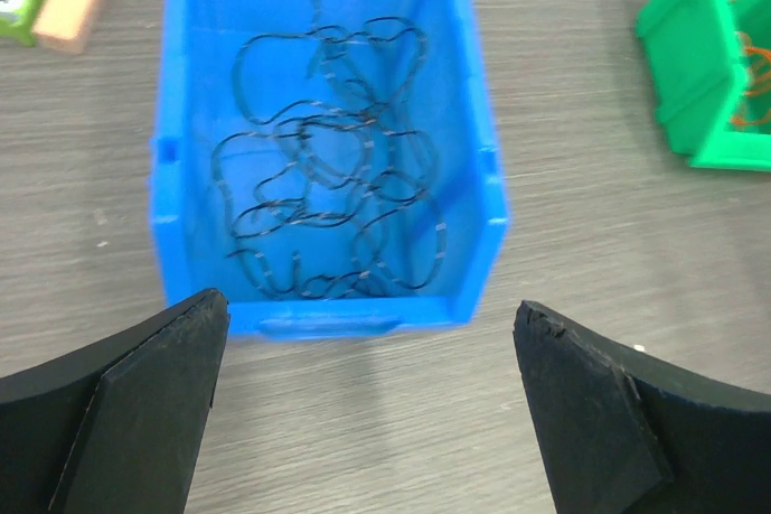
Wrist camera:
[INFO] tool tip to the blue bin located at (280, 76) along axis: 234 millimetres
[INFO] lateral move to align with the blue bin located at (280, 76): Left 67 millimetres
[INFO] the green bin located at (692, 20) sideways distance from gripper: Right 257 millimetres
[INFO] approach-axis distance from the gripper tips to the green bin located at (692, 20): 311 millimetres
